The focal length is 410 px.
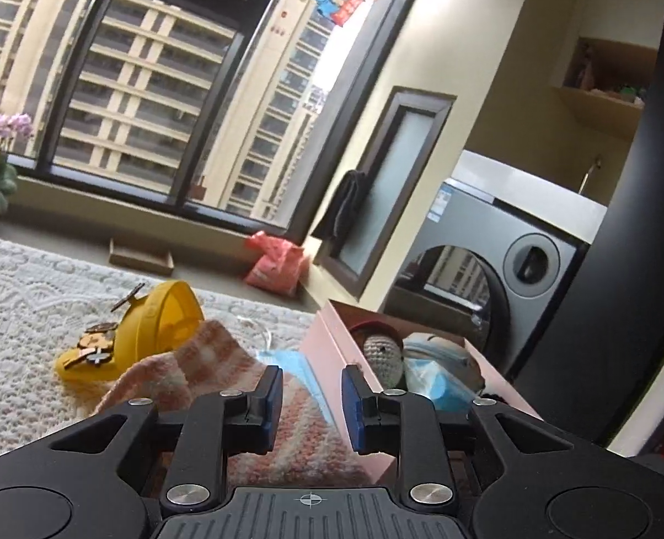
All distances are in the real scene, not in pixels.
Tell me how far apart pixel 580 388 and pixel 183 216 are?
1.748 meters

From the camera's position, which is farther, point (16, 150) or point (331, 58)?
point (331, 58)

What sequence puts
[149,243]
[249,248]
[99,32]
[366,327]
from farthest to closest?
1. [249,248]
2. [149,243]
3. [99,32]
4. [366,327]

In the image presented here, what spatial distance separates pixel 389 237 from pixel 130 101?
1.275 meters

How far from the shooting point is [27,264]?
0.314 meters

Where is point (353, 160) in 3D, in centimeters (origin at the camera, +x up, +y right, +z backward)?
(54.0, 10.8, -200.2)

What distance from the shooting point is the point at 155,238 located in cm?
177.5

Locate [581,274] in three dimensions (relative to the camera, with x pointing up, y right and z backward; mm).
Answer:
(-11, 674, -966)

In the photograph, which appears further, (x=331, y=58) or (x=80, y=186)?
(x=331, y=58)

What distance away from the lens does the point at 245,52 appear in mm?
1662

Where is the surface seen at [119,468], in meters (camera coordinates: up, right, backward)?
(-0.037, -0.039, -0.063)

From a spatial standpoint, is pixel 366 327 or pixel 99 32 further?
pixel 99 32

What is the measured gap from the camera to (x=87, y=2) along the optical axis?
1.239m

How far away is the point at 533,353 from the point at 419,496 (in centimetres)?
114.6

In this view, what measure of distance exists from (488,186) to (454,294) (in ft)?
1.294

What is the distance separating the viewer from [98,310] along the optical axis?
1.041 feet

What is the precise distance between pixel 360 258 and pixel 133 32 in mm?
1434

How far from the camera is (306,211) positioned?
84.97 inches

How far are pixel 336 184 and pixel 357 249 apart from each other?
39.3 cm

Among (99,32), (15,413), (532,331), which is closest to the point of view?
(15,413)

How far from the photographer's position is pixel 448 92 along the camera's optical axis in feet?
5.087

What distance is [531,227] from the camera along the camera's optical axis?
110.9 centimetres

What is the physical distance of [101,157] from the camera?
160.0 cm
